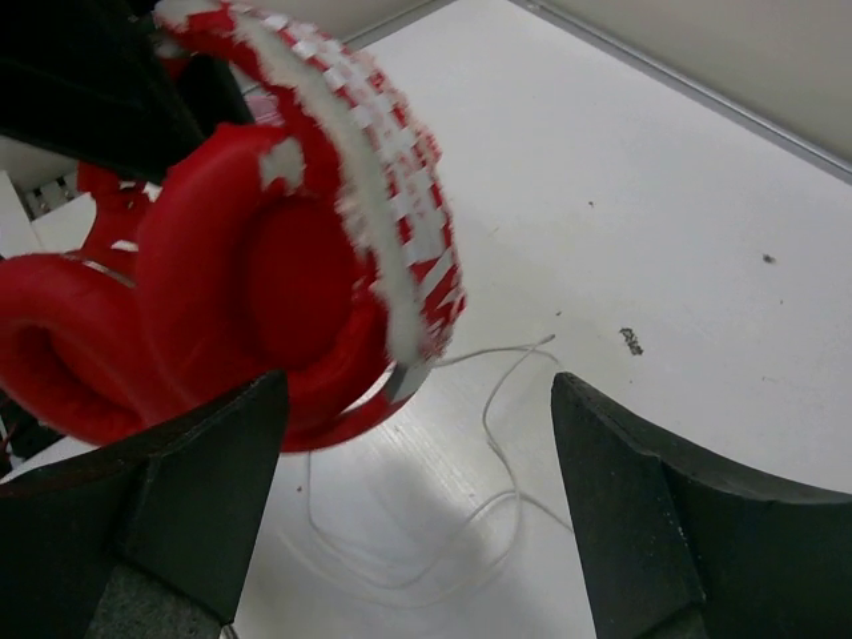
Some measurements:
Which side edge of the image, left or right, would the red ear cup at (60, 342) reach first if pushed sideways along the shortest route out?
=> left
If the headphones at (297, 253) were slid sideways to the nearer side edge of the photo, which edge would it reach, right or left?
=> left
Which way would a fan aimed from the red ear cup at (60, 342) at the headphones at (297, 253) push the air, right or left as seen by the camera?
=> right
